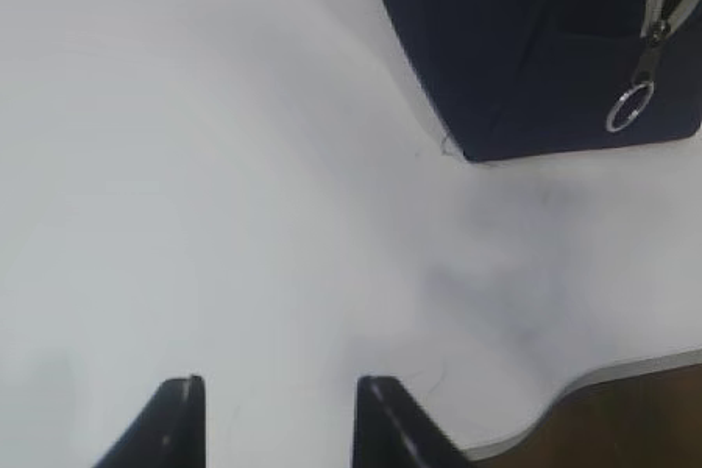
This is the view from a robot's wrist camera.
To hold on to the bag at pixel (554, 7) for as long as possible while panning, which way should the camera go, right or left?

right

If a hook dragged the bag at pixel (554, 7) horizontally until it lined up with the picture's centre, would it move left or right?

left

